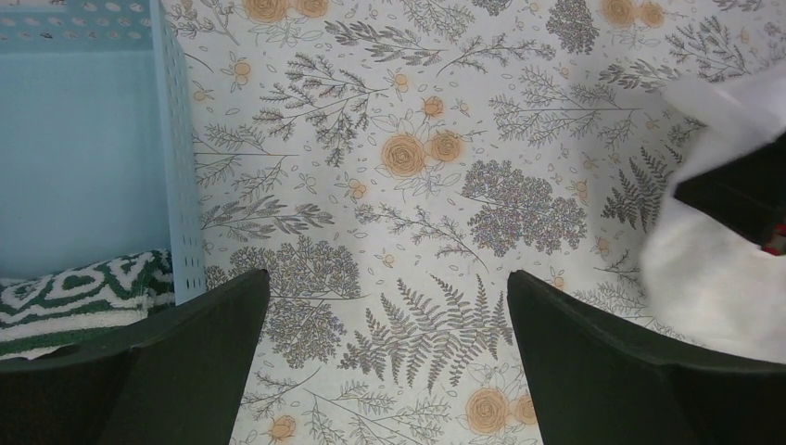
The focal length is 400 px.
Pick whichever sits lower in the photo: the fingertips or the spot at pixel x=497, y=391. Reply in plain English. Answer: The spot at pixel x=497, y=391 is lower in the photo.
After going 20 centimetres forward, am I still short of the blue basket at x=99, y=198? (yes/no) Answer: No.
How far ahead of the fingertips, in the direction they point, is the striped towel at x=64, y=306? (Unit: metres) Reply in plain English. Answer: Only counting the approach direction, the striped towel at x=64, y=306 is forward of the fingertip plane by 0.033 metres.
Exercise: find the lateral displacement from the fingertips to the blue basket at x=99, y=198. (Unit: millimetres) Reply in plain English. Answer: Centering the tool tip on the blue basket at x=99, y=198 calls for a sideways translation of 228 millimetres left.
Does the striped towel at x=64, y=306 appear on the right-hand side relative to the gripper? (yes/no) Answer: No.
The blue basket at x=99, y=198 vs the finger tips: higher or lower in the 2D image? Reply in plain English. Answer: The blue basket at x=99, y=198 is higher in the 2D image.
